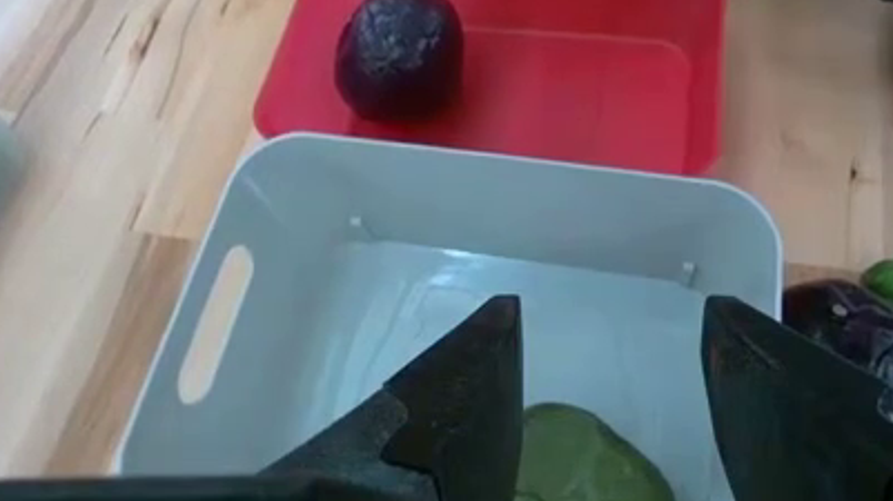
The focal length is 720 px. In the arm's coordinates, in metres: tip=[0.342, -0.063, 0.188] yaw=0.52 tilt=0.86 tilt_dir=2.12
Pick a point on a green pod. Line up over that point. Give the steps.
Green pod: at (593, 495)
Where the gripper would land: (593, 481)
Gap right in the picture ≈ 0.000 m
Gap up in the picture ≈ -0.004 m
Picture right, in the arm's axes = (cos(yaw), sin(yaw)) = (cos(0.52), sin(0.52)) = (0.868, 0.497)
Picture up, in the arm's axes = (-sin(yaw), cos(yaw)) = (-0.497, 0.868)
Move = gap right × picture right + gap up × picture up = 0.000 × (0.868, 0.497) + (-0.004) × (-0.497, 0.868) = (0.002, -0.003) m
New position = tip + move = (0.342, -0.063) + (0.002, -0.003) = (0.344, -0.066) m
Length of the move = √(0.002² + (-0.003)²) = 0.004 m
Lined up before the move (within 0.02 m)? 0.004 < 0.02, so yes
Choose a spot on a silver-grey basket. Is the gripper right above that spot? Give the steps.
Silver-grey basket: at (272, 281)
Where the gripper would land: (593, 481)
Gap right in the picture ≈ -0.125 m
Gap up in the picture ≈ 0.077 m
Picture right, in the arm's axes = (cos(yaw), sin(yaw)) = (cos(0.52), sin(0.52)) = (0.868, 0.497)
Picture up, in the arm's axes = (-sin(yaw), cos(yaw)) = (-0.497, 0.868)
Move = gap right × picture right + gap up × picture up = -0.125 × (0.868, 0.497) + 0.077 × (-0.497, 0.868) = (-0.147, 0.005) m
New position = tip + move = (0.342, -0.063) + (-0.147, 0.005) = (0.195, -0.058) m
Length of the move = √((-0.147)² + 0.005²) = 0.147 m
Lined up (within 0.02 m)? 0.147 ≥ 0.02, so no
